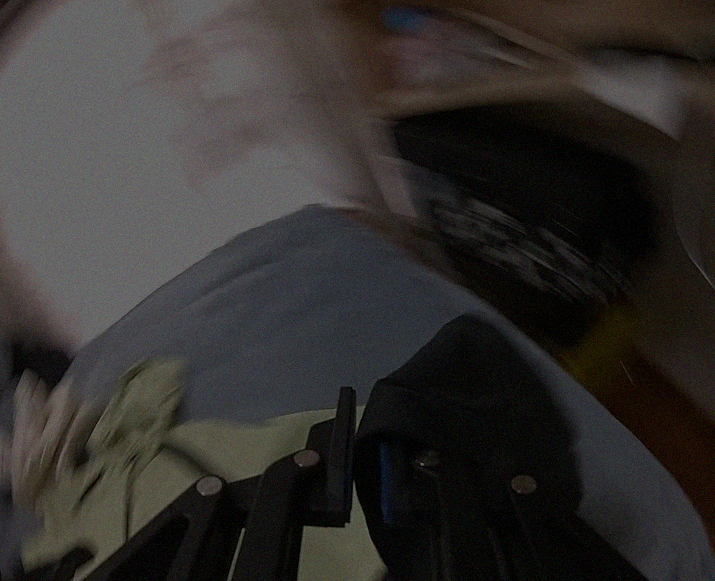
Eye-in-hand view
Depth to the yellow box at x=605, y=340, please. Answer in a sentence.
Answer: The camera is separated from the yellow box at x=605, y=340 by 0.570 m.
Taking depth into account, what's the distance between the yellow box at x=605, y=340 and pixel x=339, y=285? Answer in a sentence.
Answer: The estimated distance from pixel x=339, y=285 to the yellow box at x=605, y=340 is 0.631 m.
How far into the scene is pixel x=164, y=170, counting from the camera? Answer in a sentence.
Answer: Pixel x=164, y=170 is at a depth of 1.019 m.
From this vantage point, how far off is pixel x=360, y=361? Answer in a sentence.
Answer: The scene depth at pixel x=360, y=361 is 0.399 m.
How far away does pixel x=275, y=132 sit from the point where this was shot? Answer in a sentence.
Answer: Along the camera's viewing axis, pixel x=275, y=132 is 1.067 m out.
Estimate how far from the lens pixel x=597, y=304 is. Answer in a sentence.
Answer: Along the camera's viewing axis, pixel x=597, y=304 is 0.503 m out.
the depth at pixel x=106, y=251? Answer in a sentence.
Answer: Pixel x=106, y=251 appears at a camera distance of 1.071 m.
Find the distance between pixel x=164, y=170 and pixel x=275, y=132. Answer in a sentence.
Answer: Between pixel x=164, y=170 and pixel x=275, y=132, the distance is 0.469 m.
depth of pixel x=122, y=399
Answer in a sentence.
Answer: Along the camera's viewing axis, pixel x=122, y=399 is 0.488 m out.
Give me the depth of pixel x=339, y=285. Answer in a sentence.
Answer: From the viewpoint of this photo, pixel x=339, y=285 is 0.585 m away.
